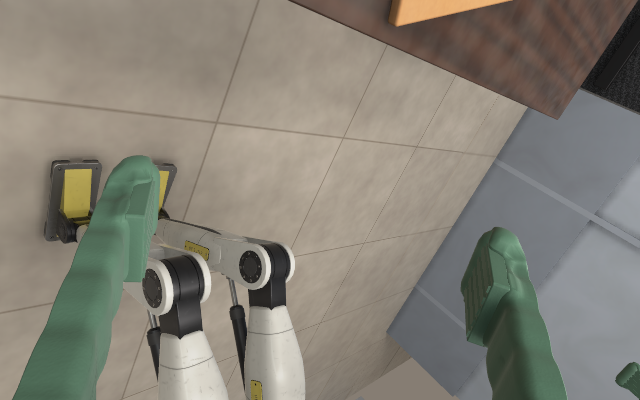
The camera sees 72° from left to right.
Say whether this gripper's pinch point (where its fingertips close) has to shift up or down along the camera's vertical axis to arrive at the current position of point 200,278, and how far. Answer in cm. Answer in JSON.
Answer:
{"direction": "down", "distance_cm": 12.5}

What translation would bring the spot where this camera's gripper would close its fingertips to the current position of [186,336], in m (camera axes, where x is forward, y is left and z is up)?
(0.559, 0.224, -0.219)

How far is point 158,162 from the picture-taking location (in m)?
1.200

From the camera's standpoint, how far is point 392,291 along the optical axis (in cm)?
320.1

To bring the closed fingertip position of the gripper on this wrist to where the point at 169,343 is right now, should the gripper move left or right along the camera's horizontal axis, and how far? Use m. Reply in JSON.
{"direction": "left", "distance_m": 0.253}

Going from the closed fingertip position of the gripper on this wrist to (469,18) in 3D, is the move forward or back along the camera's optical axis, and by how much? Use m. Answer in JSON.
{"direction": "forward", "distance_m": 0.269}

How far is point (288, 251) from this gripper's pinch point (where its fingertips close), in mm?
765

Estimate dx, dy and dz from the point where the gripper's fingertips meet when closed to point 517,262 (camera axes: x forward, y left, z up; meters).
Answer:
(-0.018, -0.072, -0.012)

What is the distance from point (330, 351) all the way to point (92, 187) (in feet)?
7.620

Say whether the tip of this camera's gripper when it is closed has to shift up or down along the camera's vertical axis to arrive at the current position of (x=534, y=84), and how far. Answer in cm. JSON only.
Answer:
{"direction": "up", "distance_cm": 18.8}

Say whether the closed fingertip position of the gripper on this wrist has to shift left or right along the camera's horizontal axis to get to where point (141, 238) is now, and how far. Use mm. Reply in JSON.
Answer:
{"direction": "left", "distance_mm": 55}

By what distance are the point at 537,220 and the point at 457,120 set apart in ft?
3.539

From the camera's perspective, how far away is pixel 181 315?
2.404 feet

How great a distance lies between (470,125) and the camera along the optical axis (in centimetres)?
245.6

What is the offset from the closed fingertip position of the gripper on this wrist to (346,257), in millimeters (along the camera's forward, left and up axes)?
(2172, -143, -298)

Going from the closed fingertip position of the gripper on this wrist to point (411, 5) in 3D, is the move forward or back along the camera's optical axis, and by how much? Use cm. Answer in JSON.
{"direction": "forward", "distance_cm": 17.9}

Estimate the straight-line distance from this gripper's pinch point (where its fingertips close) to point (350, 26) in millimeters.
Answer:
221

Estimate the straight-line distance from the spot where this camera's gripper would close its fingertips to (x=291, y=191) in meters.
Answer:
1.512

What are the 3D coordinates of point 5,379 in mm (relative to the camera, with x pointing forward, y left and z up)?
(1271, 915, -522)

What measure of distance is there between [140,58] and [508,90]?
2.630ft
